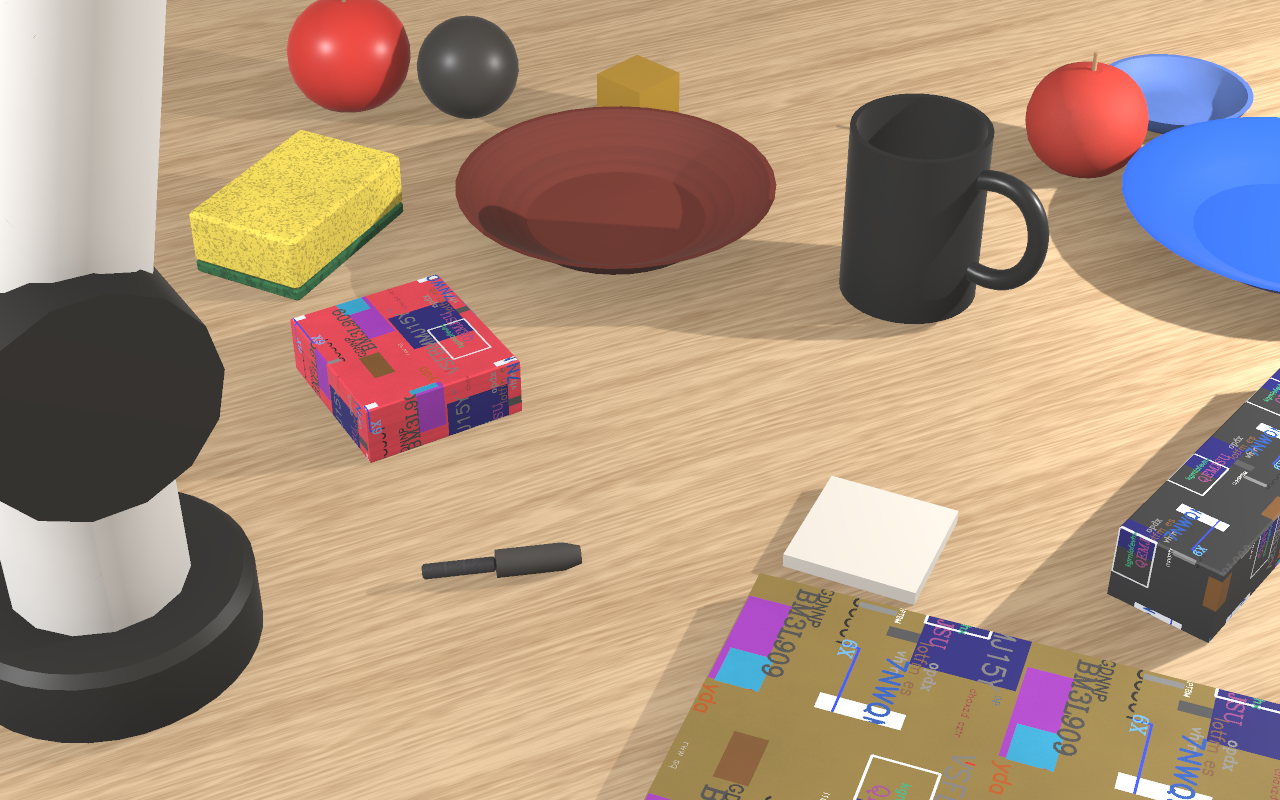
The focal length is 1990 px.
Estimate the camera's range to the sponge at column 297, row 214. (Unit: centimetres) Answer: 97.1
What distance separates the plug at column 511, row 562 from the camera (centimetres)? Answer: 80.1
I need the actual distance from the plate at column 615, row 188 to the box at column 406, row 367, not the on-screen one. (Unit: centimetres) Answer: 21.9
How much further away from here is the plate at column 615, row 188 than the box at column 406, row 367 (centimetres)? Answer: 17.4
